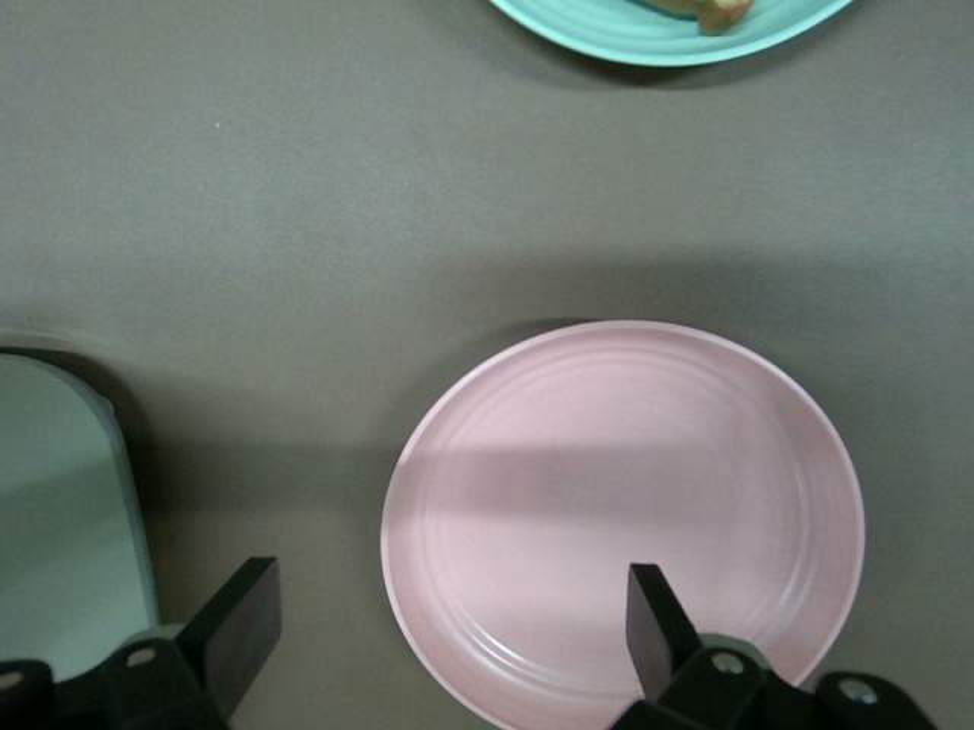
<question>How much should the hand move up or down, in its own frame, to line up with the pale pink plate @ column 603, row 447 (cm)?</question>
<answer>Up by 2.1 cm.</answer>
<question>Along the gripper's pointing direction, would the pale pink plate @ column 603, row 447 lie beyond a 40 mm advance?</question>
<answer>Yes.</answer>
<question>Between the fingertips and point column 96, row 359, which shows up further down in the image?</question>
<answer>The fingertips.</answer>
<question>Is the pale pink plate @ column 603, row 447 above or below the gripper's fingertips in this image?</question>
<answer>Above.</answer>
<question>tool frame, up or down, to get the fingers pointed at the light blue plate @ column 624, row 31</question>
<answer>Up.</answer>
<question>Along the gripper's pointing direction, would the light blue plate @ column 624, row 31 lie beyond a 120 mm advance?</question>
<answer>No.</answer>
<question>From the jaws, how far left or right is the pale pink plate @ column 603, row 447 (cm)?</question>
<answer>Right by 5.9 cm.</answer>
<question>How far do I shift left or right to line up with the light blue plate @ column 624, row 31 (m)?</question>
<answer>Right by 0.059 m.</answer>
